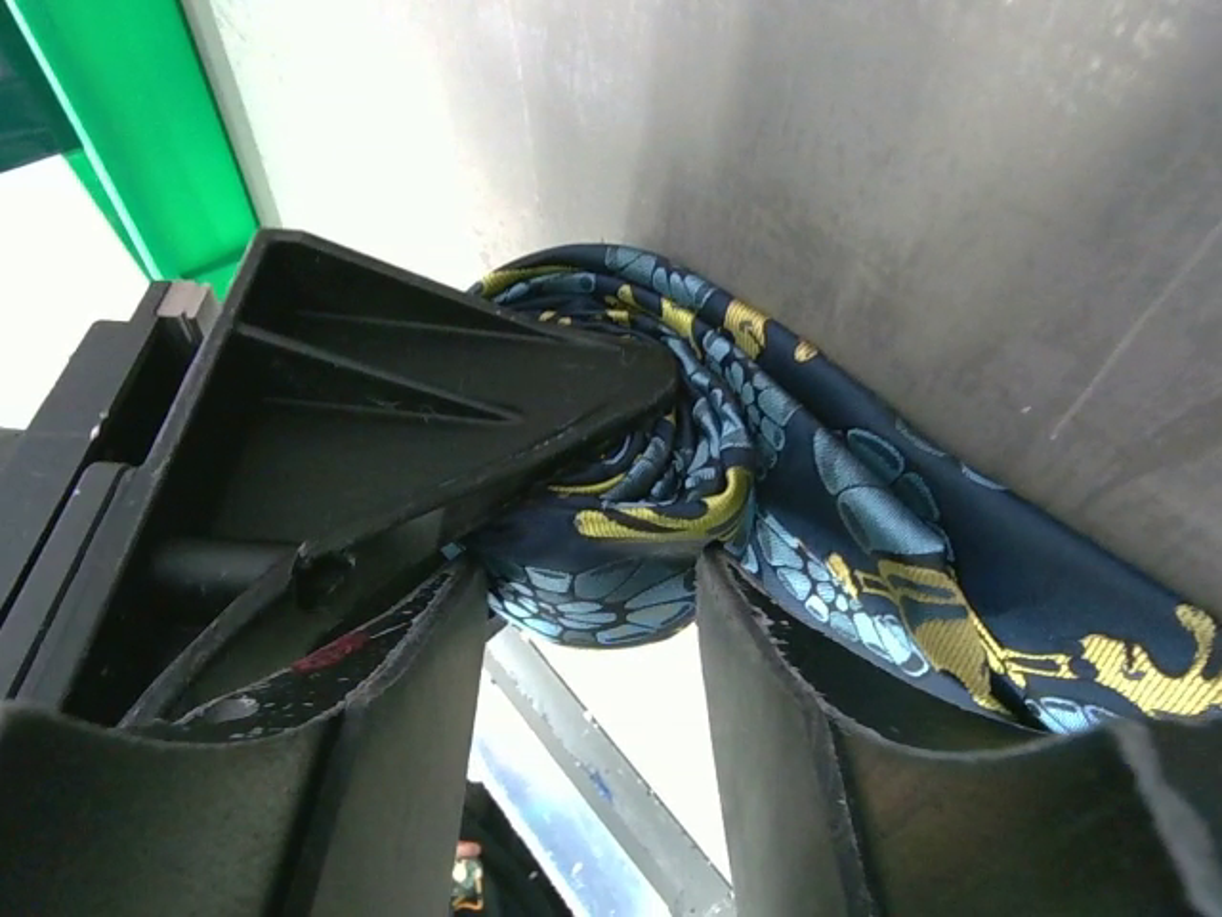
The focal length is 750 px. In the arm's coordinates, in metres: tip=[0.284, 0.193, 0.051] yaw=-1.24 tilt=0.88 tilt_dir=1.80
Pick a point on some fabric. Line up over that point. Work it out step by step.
Fabric: at (884, 543)
Where the gripper would land: (728, 476)
Offset right in the image ≈ 0.042 m
Offset up in the image ≈ 0.026 m, after correcting for the viewing angle (in raw pixels, the point is below the landing spot)
Image right, in the arm's axes = (cos(yaw), sin(yaw)) = (cos(-1.24), sin(-1.24)) = (0.325, -0.946)
Image up, in the arm's axes = (-sin(yaw), cos(yaw)) = (0.946, 0.325)
Move = offset right × image right + offset up × image up = 0.042 × (0.325, -0.946) + 0.026 × (0.946, 0.325) = (0.038, -0.031) m
New position = tip + move = (0.284, 0.193) + (0.038, -0.031) = (0.322, 0.162) m
Distance to move = √(0.038² + (-0.031)²) = 0.049 m
Lined up before moving (within 0.02 m)? 0.049 ≥ 0.02, so no
